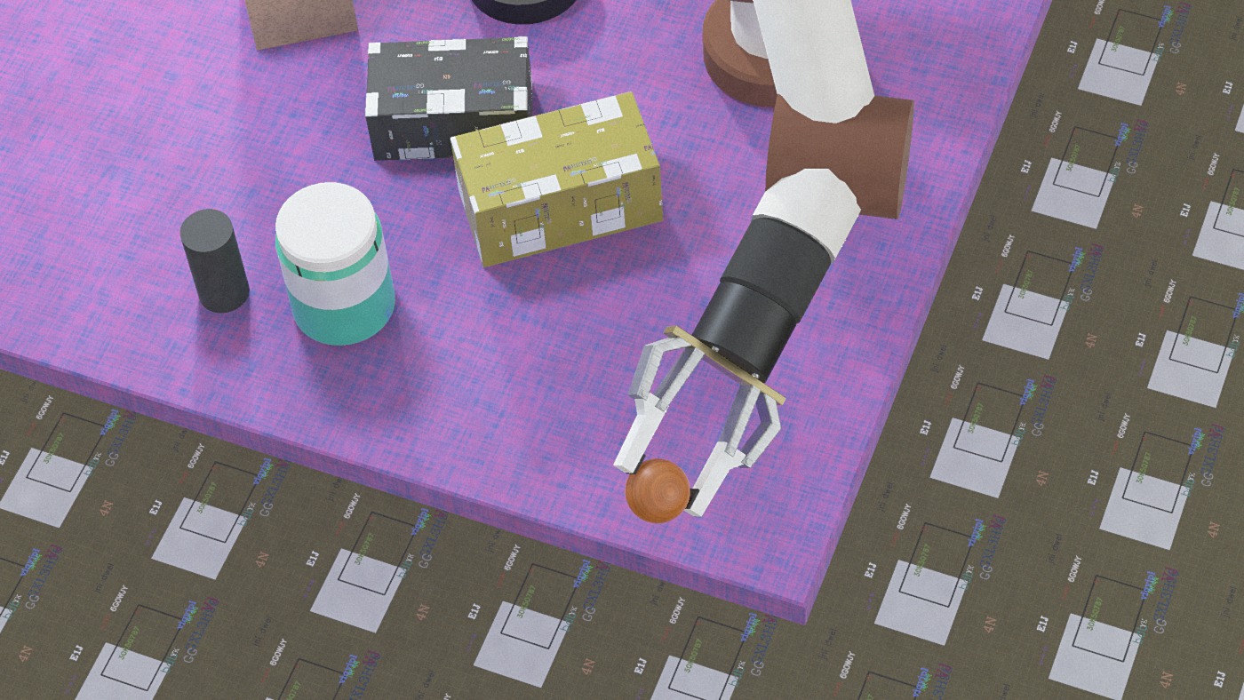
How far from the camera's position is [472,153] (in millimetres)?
2085

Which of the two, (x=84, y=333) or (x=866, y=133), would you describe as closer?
(x=866, y=133)

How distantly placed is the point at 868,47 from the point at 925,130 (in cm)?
9.1

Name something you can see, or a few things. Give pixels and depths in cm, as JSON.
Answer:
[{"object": "jar", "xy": [334, 264], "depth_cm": 199.5}, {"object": "cylinder", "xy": [214, 260], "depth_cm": 204.7}]

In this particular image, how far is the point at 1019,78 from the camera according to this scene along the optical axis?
2215 millimetres

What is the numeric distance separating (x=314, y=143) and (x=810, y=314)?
0.41 metres

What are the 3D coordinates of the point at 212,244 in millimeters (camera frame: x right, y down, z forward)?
(-293, -75, 2040)

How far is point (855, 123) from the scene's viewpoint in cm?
188.7

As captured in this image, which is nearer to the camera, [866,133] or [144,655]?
[866,133]

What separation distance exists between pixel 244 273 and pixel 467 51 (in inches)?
9.50

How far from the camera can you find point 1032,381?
298.3 centimetres

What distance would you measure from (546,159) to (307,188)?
0.587 ft

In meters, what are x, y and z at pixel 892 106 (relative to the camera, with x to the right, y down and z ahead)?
(0.180, -0.162, 1.896)

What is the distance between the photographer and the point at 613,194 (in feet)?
6.84

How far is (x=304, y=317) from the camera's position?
6.754 feet

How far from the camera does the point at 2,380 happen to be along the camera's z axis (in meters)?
3.04

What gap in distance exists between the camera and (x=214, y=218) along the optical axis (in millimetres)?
2052

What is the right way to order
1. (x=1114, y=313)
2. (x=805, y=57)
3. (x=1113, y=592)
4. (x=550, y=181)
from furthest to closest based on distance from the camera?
(x=1114, y=313) → (x=1113, y=592) → (x=550, y=181) → (x=805, y=57)
